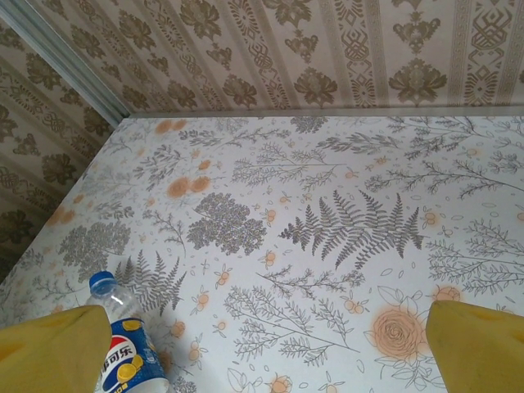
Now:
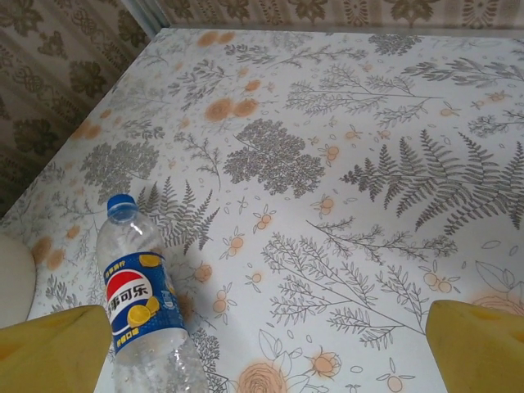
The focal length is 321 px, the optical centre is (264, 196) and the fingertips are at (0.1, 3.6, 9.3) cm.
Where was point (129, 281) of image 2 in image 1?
[116, 345]
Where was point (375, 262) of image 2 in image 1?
[309, 298]
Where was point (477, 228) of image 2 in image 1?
[377, 261]
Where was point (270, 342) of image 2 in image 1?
[237, 377]
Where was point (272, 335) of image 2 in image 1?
[238, 371]
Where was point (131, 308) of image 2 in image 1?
[119, 367]
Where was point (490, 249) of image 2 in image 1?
[386, 275]
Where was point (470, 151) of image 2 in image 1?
[367, 203]
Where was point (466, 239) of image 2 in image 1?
[370, 270]
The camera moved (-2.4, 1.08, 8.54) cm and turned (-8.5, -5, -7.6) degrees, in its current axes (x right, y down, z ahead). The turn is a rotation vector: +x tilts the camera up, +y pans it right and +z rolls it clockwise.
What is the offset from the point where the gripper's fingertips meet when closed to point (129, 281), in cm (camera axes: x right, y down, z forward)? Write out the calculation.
Match in image 1: (116, 345)
Lens distortion: small, but there's too little parallax to triangulate reliably
Depth ≈ 26.7 cm
Right of the camera = (x - centre x) * depth / focal length = (129 - 264) * 26.7 / 321 = -11.2 cm
Down from the camera = (y - centre y) * depth / focal length = (281 - 196) * 26.7 / 321 = 7.1 cm
From the fingertips = (right, down, depth) - fingertips = (-11.2, 7.1, 26.7) - (0.1, 3.6, 9.3) = (-11.3, 3.5, 17.4) cm
Is that point where the fingertips would close? no
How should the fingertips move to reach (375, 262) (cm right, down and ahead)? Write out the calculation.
Match in image 1: (309, 298)
Lens distortion: small
With the camera's turn undone = (309, 298) rotated by (8.5, 5, 7.6) degrees = (325, 255)
Shift in x = 325 - 375 = -50 px
Pixels from centre = 325 - 264 = 61 px
Depth = (focal length * move right - pixels from centre * move ahead) / shift = (321 * (-2.4) - 61 * 8.54) / (-50) = (-770.4 - 520.94) / (-50) = -1291.34 / (-50) = 25.8 cm
Right of the camera = (x - centre x) * depth / focal length = (375 - 264) * 25.8 / 321 = 8.9 cm
Down from the camera = (y - centre y) * depth / focal length = (262 - 196) * 25.8 / 321 = 5.3 cm
From the fingertips = (right, down, depth) - fingertips = (8.9, 5.3, 25.8) - (0.1, 3.6, 9.3) = (8.8, 1.7, 16.5) cm
Is that point where the fingertips would close? no
